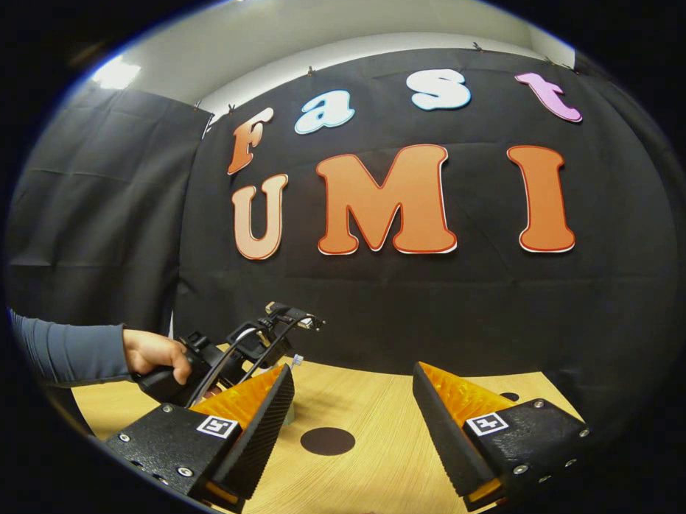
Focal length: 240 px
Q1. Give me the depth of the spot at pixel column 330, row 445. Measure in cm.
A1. 29.6 cm

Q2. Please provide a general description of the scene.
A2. The scene shows a light wooden surface in front of a black fabric backdrop decorated with large, colourful letters. On the left, a person in a blue-grey sleeve is holding a black device with cables. Black and orange jaws bearing square printed markers appear in the foreground.

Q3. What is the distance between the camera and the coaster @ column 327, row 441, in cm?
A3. 30.9 cm

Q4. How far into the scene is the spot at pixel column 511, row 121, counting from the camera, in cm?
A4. 40.6 cm

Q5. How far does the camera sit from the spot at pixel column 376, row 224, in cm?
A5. 58.4 cm

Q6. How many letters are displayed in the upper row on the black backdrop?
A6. There are four letters in the upper row.

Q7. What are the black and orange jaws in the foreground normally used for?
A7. They are normally used for grasping and holding objects.

